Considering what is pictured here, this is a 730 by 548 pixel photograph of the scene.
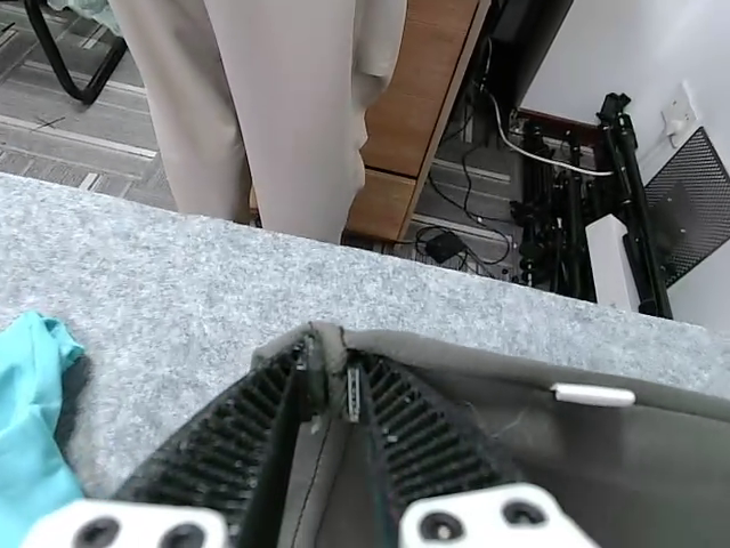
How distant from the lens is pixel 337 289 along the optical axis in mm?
288

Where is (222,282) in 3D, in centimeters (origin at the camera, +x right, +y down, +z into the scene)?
(-7.0, 0.8, 28.5)

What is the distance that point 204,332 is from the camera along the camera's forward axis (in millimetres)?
266

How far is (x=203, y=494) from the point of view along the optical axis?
0.265 feet

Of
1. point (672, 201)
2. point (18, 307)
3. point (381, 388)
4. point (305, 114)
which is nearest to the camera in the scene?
point (381, 388)

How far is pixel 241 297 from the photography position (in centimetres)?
28.0

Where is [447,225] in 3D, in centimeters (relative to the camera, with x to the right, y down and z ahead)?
(23.5, -10.3, 125.4)

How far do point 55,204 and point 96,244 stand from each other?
42 millimetres

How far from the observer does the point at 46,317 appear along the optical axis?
0.843 feet

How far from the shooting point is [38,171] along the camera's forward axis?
1.236 metres

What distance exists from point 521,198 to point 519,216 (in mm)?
83

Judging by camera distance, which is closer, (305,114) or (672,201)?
(305,114)

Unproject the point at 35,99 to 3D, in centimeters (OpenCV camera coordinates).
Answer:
(-83.6, -44.6, 138.0)

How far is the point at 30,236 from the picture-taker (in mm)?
293

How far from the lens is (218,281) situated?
0.935 ft

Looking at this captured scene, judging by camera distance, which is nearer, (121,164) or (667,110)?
(667,110)

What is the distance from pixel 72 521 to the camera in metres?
0.071

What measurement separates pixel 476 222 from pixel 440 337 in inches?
41.24

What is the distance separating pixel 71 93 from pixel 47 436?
1389mm

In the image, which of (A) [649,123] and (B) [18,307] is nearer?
(B) [18,307]

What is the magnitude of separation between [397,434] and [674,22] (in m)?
1.249

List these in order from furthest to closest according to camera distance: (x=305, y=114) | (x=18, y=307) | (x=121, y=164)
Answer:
(x=121, y=164), (x=305, y=114), (x=18, y=307)

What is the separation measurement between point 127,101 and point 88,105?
97 millimetres
